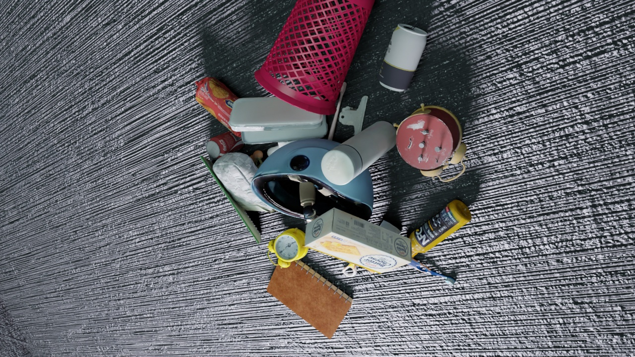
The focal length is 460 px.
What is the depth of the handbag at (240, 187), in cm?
111.0
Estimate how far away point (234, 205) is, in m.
1.158
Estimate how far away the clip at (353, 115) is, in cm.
98.3
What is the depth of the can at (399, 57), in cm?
86.5
